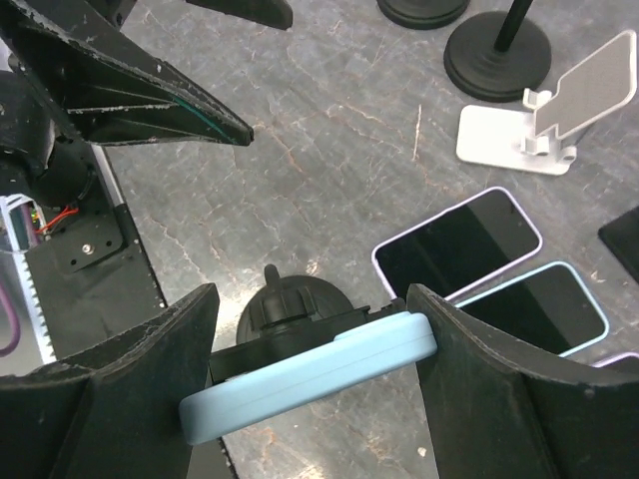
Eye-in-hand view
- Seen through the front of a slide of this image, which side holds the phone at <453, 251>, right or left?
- Right
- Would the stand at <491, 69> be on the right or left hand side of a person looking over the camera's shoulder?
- Right
